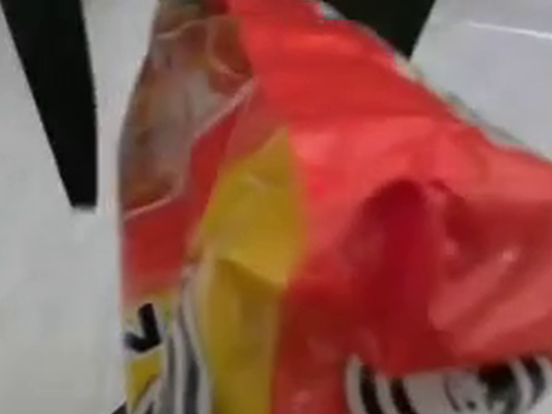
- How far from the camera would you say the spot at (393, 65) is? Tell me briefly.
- The camera is separated from the spot at (393, 65) by 0.07 meters.
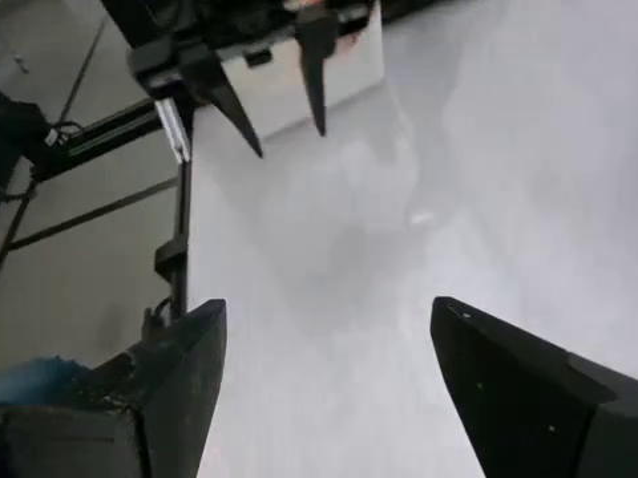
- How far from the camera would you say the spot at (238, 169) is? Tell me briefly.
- The camera is separated from the spot at (238, 169) by 0.50 meters.
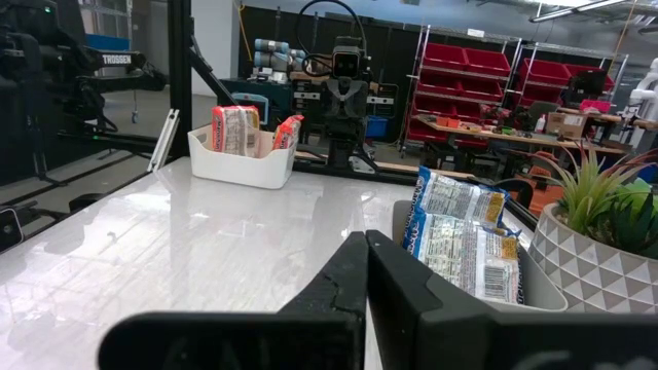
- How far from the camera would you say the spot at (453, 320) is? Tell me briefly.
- The camera is separated from the spot at (453, 320) by 0.05 meters.
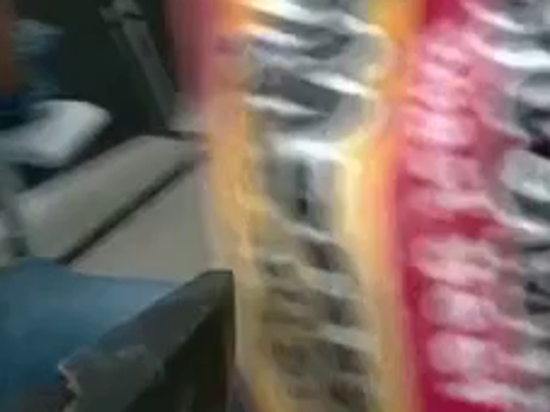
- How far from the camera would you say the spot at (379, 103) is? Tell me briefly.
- The camera is separated from the spot at (379, 103) by 0.08 meters.
